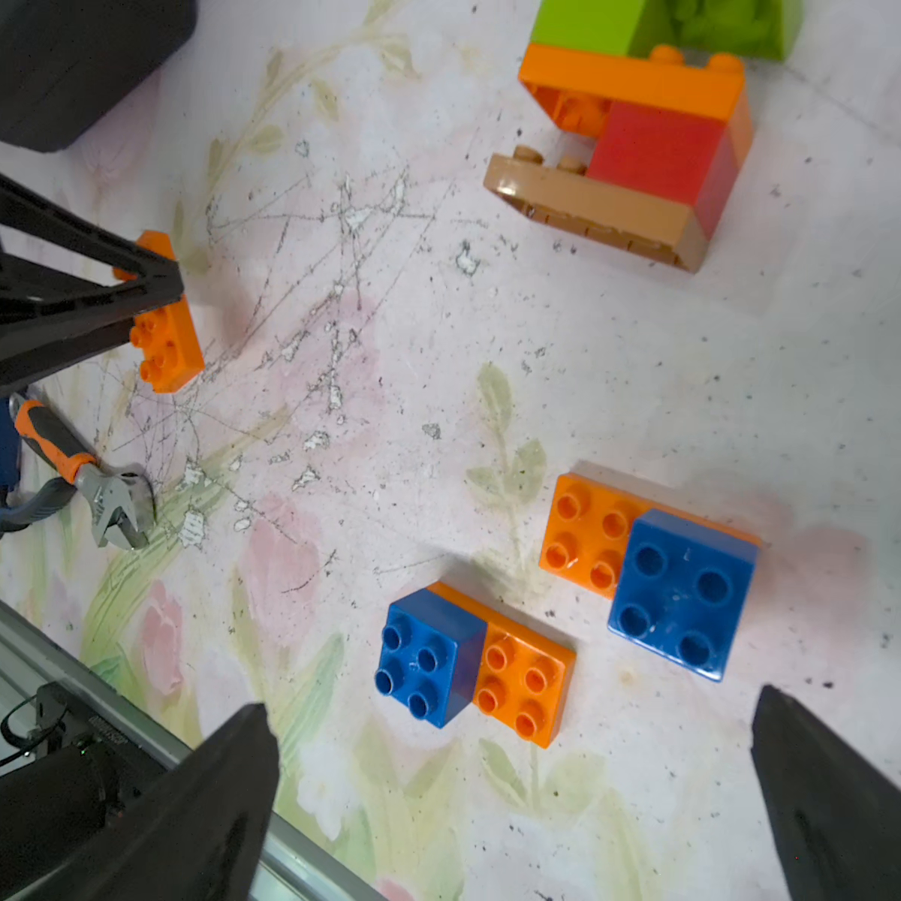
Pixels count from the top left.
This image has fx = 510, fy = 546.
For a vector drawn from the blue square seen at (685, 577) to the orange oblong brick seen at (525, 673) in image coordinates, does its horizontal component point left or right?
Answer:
left
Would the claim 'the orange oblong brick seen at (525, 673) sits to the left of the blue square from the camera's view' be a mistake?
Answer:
no
